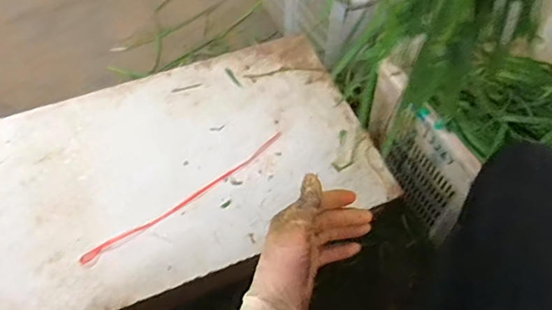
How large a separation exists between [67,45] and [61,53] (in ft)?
0.110

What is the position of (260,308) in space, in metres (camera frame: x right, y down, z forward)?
(-0.015, 0.142, 0.423)

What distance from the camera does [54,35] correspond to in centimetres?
133.2

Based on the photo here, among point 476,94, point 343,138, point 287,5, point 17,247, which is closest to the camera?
point 17,247

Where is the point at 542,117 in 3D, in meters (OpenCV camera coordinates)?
(0.518, -0.073, 0.886)

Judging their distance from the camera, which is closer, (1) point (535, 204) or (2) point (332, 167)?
(1) point (535, 204)

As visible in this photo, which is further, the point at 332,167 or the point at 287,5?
the point at 287,5

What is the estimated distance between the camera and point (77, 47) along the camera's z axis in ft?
4.243

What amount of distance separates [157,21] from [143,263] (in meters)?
0.889

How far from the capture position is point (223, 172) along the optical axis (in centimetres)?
75.1

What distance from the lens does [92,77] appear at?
1.240 metres

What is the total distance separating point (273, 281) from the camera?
1.404ft

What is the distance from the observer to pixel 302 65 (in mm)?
888

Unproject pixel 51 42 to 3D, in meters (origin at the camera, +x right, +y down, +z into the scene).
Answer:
(-0.647, -0.323, 1.311)

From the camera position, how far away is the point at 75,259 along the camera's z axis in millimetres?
662

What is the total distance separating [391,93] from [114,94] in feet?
1.668

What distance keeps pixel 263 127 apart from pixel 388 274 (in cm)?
44.7

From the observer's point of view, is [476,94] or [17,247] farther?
[476,94]

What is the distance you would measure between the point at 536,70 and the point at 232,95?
65.1 cm

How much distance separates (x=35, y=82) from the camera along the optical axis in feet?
4.022

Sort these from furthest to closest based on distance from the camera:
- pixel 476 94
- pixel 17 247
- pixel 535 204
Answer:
pixel 476 94
pixel 17 247
pixel 535 204

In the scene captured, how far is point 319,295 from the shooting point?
0.938 m

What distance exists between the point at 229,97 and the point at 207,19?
63.5cm
